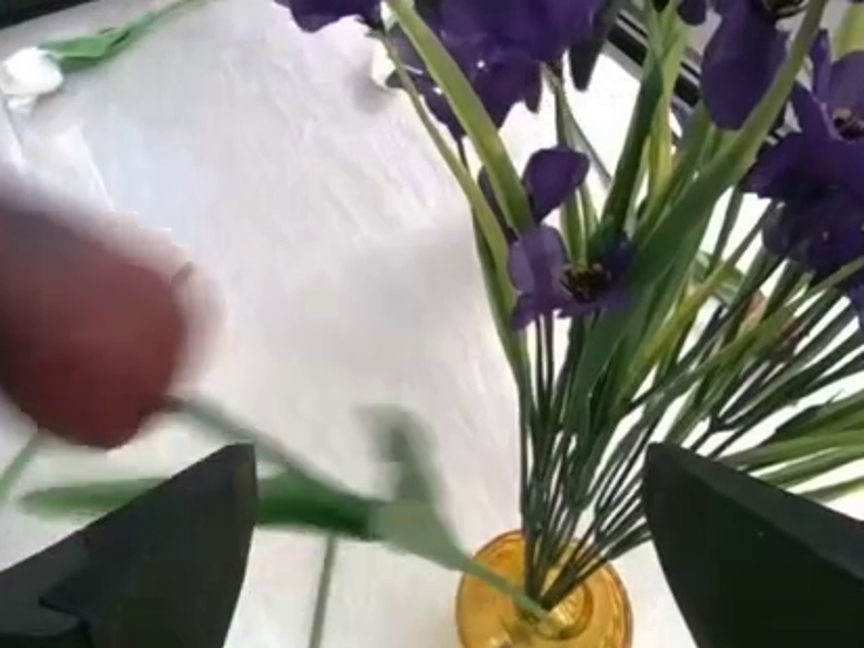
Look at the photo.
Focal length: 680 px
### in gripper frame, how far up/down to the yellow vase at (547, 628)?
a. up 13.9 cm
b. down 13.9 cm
b

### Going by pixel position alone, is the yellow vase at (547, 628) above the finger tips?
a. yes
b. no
b

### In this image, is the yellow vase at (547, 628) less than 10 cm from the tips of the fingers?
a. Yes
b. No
b

